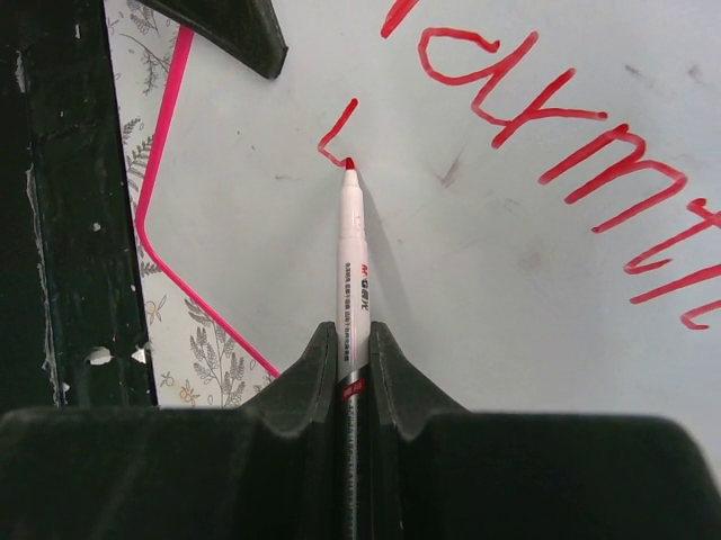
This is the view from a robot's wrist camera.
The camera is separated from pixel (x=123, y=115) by 31.3 centimeters.
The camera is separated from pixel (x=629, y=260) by 13.2 centimeters.
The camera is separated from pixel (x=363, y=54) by 13.8 centimeters.
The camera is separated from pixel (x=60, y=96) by 31.9 centimeters.
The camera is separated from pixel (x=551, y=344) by 15.8 centimeters.
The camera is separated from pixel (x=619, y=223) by 12.8 centimeters.
